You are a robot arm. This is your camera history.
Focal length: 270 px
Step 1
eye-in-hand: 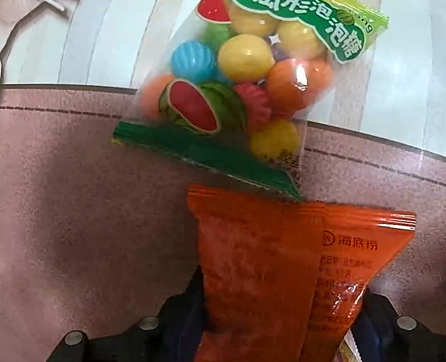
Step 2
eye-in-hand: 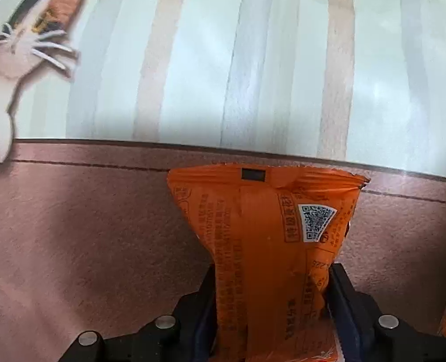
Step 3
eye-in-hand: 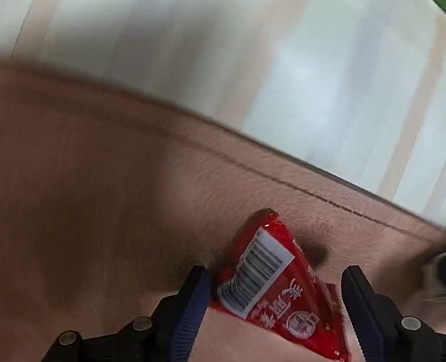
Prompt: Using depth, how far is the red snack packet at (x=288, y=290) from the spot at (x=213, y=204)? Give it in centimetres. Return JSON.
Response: {"result_cm": 5.0}

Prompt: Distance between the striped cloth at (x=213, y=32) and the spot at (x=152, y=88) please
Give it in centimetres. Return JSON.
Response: {"result_cm": 3.2}

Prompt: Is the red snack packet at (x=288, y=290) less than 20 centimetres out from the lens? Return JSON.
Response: {"result": true}

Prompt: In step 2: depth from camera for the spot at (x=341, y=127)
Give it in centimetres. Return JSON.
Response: {"result_cm": 13.2}

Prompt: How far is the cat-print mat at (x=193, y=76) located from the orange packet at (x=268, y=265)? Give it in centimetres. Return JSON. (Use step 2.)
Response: {"result_cm": 11.1}

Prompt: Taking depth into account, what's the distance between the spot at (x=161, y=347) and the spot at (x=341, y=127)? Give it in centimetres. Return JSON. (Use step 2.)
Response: {"result_cm": 12.9}

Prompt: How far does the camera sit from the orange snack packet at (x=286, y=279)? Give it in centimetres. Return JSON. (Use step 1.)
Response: {"result_cm": 7.9}

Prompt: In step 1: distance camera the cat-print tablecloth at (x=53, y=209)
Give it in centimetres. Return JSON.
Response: {"result_cm": 11.1}

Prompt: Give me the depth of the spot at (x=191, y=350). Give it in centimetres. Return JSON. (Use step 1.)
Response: {"result_cm": 7.6}

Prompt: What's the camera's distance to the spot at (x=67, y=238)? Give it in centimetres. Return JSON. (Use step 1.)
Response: {"result_cm": 11.1}

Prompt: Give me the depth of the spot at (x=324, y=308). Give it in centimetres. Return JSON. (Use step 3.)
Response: {"result_cm": 11.0}

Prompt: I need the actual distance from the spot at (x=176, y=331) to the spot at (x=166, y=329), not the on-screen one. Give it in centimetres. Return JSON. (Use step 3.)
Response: {"result_cm": 0.3}

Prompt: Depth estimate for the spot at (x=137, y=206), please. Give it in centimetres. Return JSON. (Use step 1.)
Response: {"result_cm": 10.4}

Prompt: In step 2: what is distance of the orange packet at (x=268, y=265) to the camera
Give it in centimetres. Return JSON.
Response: {"result_cm": 8.6}

